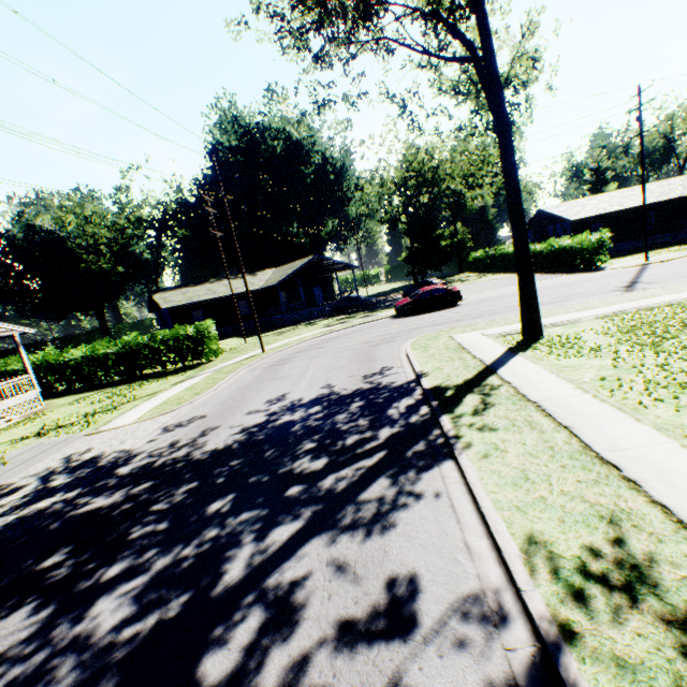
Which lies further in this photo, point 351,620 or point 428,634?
point 351,620

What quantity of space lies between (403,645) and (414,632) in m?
0.18

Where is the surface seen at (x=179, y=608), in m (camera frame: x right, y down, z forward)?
(-2.12, 3.43, 4.46)

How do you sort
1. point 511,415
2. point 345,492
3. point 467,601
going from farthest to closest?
point 511,415 → point 345,492 → point 467,601

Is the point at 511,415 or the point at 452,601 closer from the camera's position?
the point at 452,601

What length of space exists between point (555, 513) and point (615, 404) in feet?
12.1

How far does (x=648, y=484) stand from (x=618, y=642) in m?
2.53

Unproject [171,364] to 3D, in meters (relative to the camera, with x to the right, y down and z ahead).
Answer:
(-11.79, 1.43, 23.50)

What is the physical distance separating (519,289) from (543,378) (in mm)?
4971

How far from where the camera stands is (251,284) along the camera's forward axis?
39.6 metres

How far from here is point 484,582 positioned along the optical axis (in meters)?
3.95

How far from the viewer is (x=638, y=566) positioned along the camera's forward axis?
364 cm

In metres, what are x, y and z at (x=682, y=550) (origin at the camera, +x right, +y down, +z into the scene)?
(3.65, 2.23, 3.71)

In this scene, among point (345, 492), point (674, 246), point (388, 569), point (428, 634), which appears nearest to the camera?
point (428, 634)

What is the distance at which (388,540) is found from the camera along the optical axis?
4848 mm

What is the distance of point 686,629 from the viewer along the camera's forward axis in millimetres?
3008

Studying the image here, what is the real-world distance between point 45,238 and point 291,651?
7571 cm

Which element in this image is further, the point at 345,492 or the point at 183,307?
the point at 183,307

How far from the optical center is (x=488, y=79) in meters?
10.8

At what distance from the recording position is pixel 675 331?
1028cm

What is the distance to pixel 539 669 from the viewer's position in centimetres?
305

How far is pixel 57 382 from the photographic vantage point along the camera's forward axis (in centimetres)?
2438

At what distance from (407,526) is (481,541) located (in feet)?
3.35
